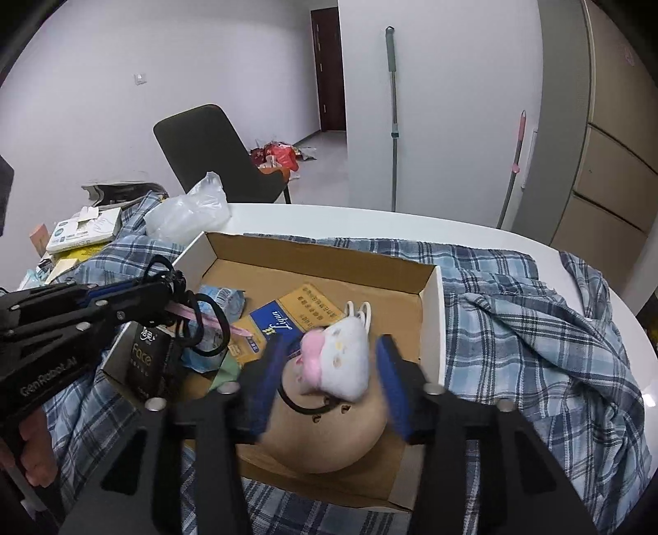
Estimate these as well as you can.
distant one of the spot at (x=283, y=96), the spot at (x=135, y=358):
The spot at (x=283, y=96)
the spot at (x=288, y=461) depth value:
4.1 in
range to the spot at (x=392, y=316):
8.2 in
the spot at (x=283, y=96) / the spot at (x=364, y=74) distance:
83.7 in
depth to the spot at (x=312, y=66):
109.6 in
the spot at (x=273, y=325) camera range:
7.1 in
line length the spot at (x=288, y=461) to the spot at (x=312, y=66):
163.3 in
